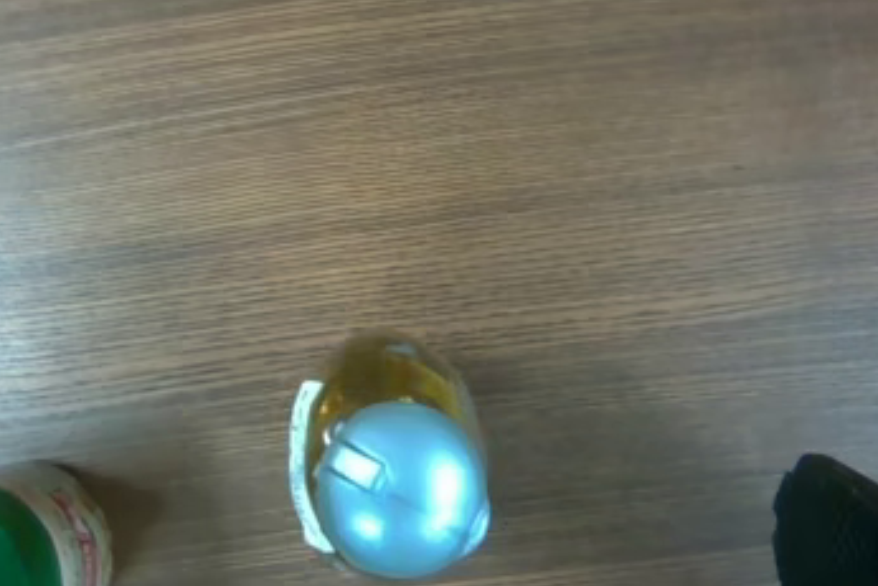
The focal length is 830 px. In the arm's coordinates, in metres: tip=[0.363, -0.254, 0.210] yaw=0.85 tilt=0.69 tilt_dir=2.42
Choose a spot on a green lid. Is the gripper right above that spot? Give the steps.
Green lid: at (16, 556)
Where the gripper would land: (340, 475)
Error right in the image: about -0.088 m
Error up in the image: about -0.028 m
Image right, in the arm's axes = (cos(yaw), sin(yaw)) = (cos(0.85), sin(0.85)) = (0.660, 0.751)
Image up, in the arm's axes = (-sin(yaw), cos(yaw)) = (-0.751, 0.660)
Move = error right * image right + error up * image up = -0.088 * (0.660, 0.751) + (-0.028) * (-0.751, 0.660) = (-0.037, -0.085) m
Goal = tip + move = (0.363, -0.254) + (-0.037, -0.085) = (0.326, -0.339) m
Length of the move = sqrt((-0.037)^2 + (-0.085)^2) = 0.093 m
Lined up (within 0.02 m)? 0.093 >= 0.02, so no
